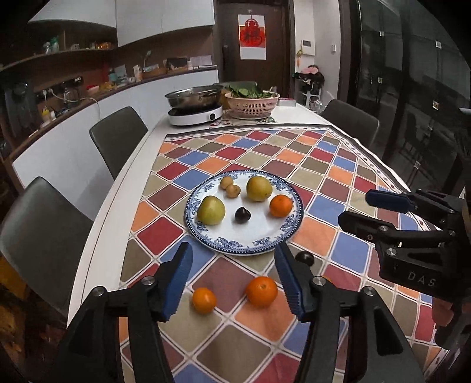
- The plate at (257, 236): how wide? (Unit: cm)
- Around 21.6 cm, I'd say.
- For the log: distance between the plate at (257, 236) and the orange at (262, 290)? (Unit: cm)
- It's about 10.6 cm.
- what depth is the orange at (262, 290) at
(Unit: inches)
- It's about 7.7 in away.
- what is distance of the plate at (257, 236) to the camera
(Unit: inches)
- 11.4 in.
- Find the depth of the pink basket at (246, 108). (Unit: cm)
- It's roughly 67.2 cm from the lens.
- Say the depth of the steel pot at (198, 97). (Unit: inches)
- I'd say 24.5 in.
